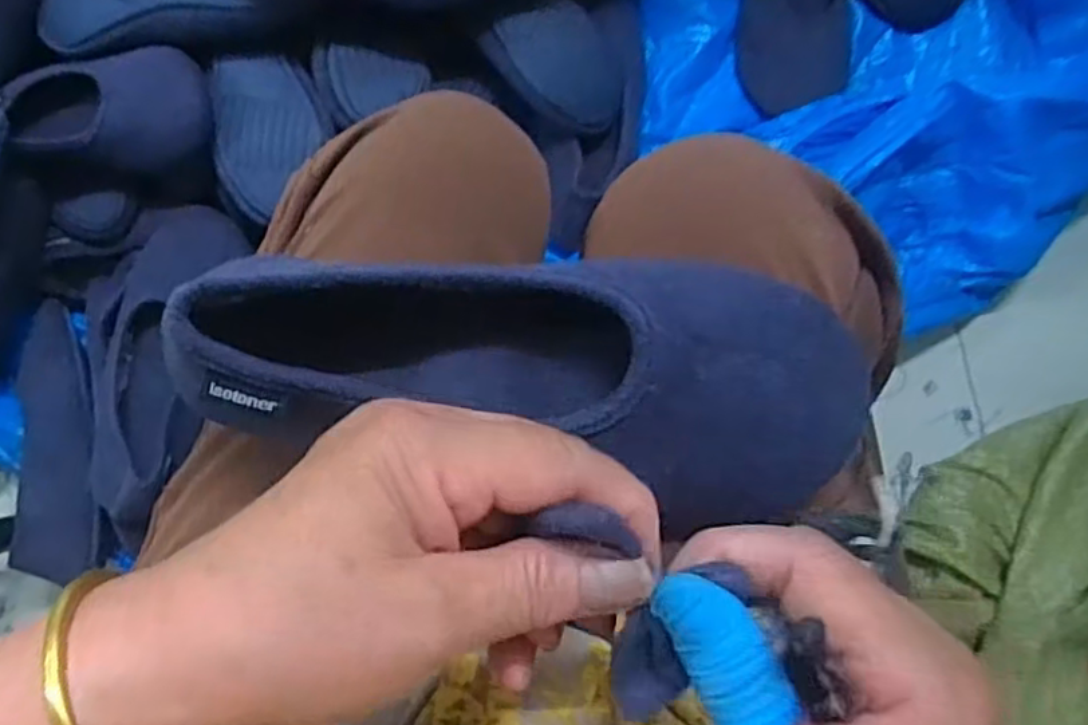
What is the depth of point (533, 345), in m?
0.283
